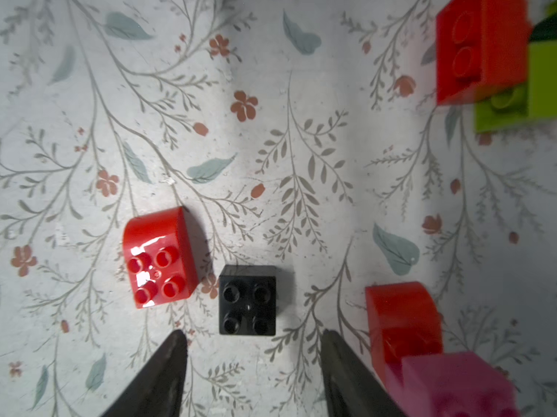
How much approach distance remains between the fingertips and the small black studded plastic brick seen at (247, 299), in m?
0.038 m
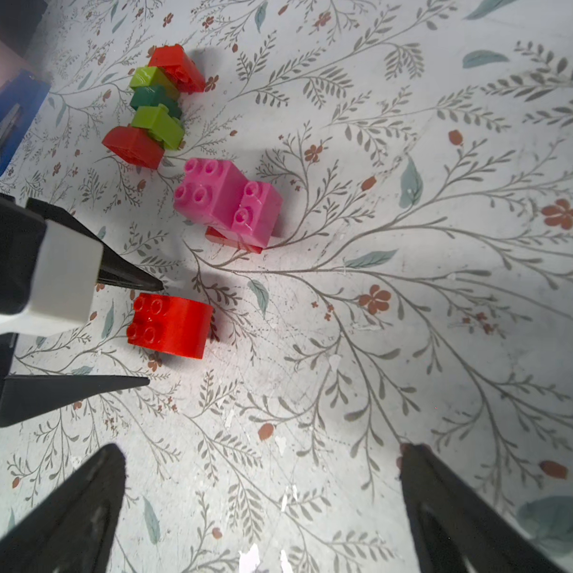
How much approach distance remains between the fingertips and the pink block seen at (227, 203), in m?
0.119 m
